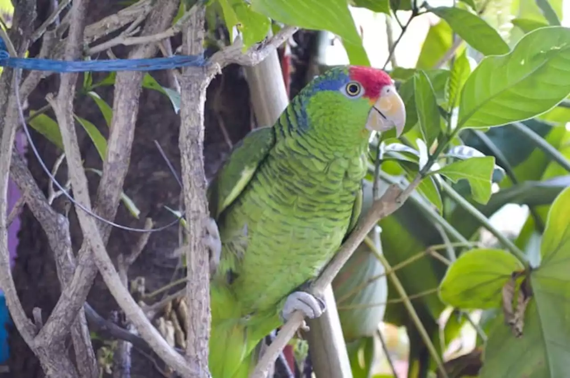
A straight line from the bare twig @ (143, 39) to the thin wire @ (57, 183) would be 4.2 inches long.
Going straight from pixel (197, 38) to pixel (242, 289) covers 9.9 inches.
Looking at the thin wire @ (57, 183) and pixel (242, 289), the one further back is pixel (242, 289).
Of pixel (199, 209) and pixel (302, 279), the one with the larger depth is pixel (302, 279).
